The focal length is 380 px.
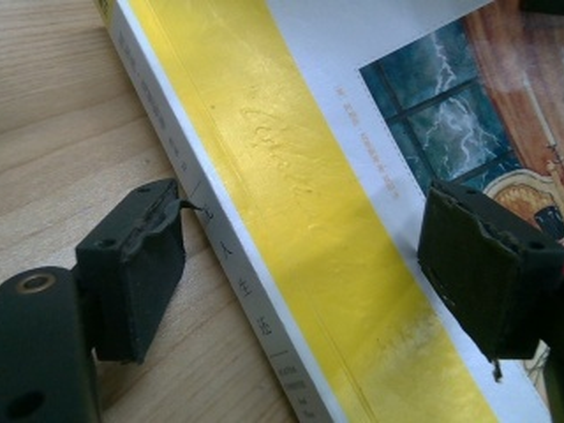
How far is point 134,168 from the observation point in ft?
0.368

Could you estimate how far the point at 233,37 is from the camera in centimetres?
10.5

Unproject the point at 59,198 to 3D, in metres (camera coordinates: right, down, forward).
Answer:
(-0.059, -0.003, 0.100)

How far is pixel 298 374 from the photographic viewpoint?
82mm

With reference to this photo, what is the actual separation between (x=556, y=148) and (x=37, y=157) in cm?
16.8

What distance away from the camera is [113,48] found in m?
0.130

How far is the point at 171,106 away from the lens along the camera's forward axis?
9.2 cm

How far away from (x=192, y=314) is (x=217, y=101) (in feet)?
0.182

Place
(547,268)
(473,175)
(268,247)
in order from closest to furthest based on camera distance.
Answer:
1. (547,268)
2. (268,247)
3. (473,175)

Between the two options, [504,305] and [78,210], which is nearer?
[504,305]

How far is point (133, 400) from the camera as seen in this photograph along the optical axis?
0.281 ft

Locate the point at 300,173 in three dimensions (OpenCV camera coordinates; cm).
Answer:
(0.5, -1.0, 9.8)

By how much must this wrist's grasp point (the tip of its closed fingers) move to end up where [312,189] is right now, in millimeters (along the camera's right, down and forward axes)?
(4, -1, -10)

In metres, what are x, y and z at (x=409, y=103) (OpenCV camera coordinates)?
(0.038, -0.032, 0.115)

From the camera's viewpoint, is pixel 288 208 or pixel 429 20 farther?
pixel 429 20

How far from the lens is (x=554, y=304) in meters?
0.067

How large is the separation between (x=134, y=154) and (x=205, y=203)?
3.7 centimetres

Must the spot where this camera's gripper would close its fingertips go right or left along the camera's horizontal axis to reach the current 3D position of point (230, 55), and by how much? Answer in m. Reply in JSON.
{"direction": "left", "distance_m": 0.018}

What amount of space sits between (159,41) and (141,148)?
0.107 feet

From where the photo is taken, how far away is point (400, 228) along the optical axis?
0.102 m

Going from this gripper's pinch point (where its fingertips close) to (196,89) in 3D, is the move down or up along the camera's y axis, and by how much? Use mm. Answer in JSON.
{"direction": "up", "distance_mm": 27}

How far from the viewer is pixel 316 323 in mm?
85

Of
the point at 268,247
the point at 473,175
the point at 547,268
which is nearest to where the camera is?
the point at 547,268

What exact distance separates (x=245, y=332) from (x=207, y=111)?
5.8 cm

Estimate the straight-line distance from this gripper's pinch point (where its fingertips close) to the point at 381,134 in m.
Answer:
0.030

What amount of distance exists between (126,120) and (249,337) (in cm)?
7.6
